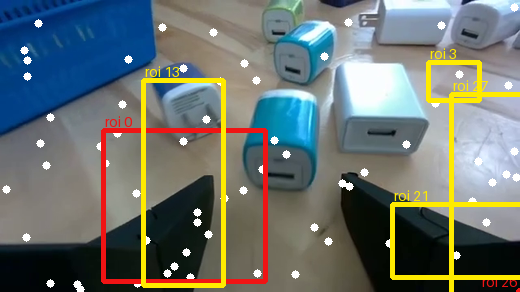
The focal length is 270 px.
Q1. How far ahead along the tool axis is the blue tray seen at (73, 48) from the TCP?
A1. Approximately 81 millimeters.

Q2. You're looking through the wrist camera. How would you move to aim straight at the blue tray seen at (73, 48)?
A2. Left: 128 millimeters and up: 54 millimeters.

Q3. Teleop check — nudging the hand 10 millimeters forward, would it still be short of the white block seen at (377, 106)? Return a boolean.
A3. True

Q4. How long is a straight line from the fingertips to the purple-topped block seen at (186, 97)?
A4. Approximately 64 millimeters.

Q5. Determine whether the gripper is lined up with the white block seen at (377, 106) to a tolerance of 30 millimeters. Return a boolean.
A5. False

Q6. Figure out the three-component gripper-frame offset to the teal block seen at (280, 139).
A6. Left: 3 millimeters, up: 23 millimeters and back: 3 millimeters.

